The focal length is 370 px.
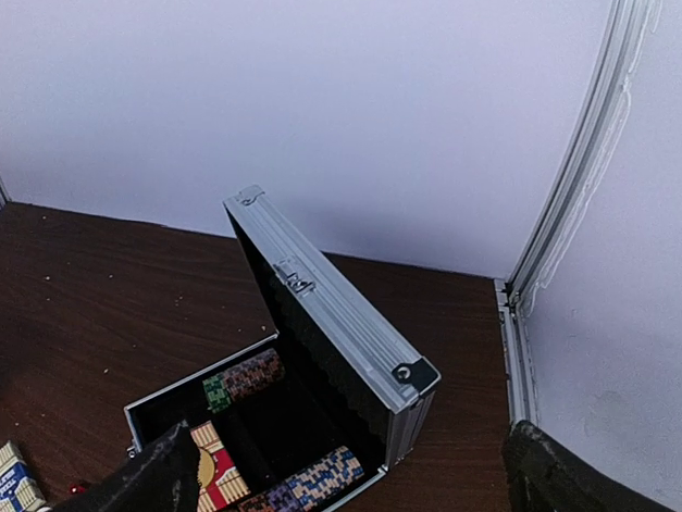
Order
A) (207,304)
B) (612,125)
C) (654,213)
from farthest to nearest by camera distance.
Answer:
(207,304) > (612,125) > (654,213)

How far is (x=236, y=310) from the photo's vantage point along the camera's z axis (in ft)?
1.625

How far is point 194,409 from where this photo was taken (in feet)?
1.198

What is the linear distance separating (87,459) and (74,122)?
542 mm

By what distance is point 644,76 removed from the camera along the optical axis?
27.8cm

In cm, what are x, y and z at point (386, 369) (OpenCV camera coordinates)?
(2.3, 5.7, 17.9)

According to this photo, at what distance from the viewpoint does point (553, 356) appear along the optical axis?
43.5 cm

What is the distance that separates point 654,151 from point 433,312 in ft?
1.182

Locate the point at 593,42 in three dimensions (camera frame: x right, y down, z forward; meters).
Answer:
(0.298, -0.252, 0.314)

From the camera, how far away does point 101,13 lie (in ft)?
1.236

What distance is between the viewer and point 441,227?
536mm

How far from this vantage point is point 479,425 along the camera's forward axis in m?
0.386

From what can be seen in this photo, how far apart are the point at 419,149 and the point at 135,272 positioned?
1.537 feet

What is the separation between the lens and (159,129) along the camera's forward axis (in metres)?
0.500

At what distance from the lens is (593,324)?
36.1 cm

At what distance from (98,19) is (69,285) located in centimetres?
42.3

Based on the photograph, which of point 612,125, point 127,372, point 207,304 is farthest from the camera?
point 207,304

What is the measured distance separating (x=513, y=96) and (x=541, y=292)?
11.97 inches

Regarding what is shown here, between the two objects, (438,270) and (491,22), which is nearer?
(491,22)

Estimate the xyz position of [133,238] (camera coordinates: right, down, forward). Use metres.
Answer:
(-0.371, -0.030, 0.589)

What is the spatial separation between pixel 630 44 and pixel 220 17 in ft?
1.619

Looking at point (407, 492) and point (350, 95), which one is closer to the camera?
point (407, 492)

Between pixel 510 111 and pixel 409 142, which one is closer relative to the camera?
pixel 510 111
